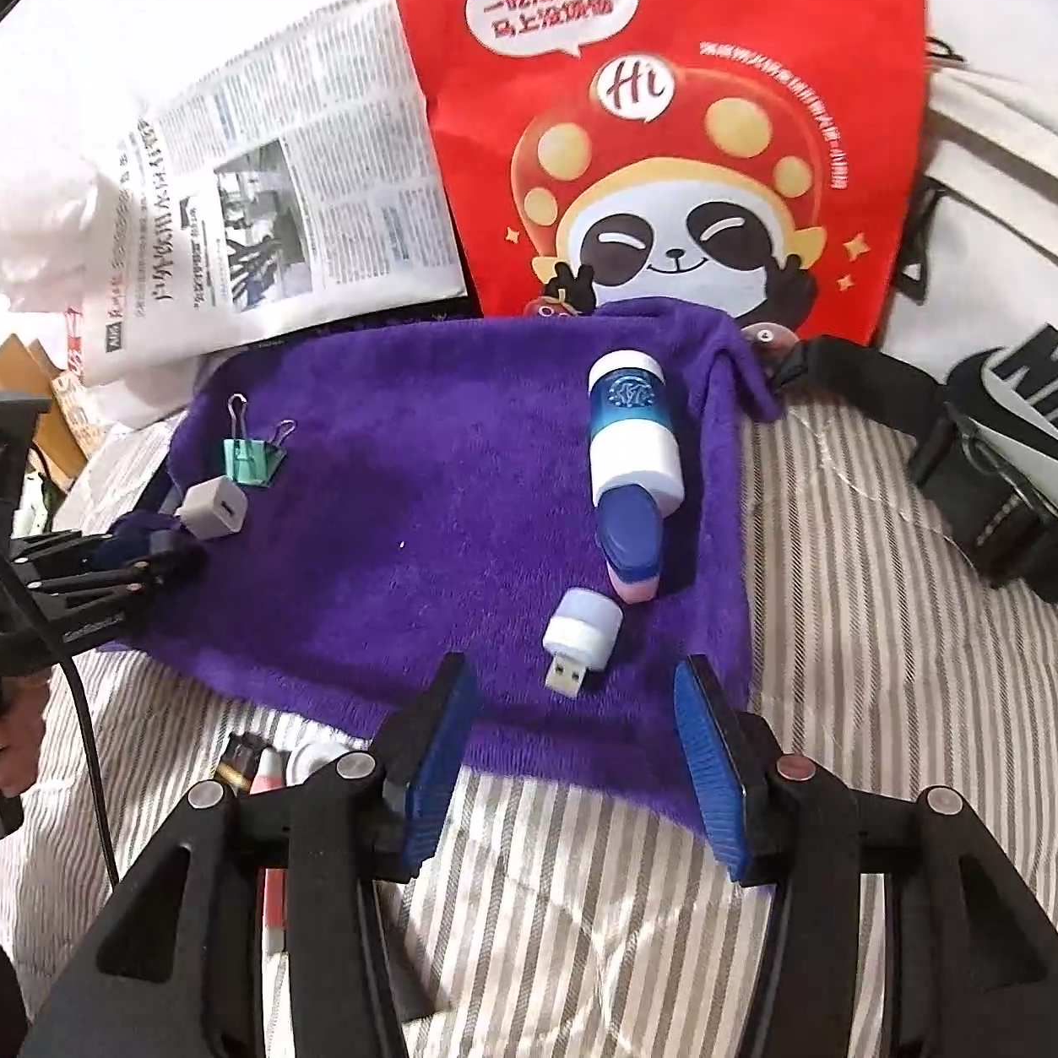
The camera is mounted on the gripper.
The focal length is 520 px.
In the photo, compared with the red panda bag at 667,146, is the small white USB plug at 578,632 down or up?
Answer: Down
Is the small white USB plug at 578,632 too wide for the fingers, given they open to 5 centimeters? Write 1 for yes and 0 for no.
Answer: 0
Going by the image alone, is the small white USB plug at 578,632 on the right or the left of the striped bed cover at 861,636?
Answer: Left
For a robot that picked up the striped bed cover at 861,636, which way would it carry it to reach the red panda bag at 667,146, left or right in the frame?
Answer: Left
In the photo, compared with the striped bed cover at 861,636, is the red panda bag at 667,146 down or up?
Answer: Up
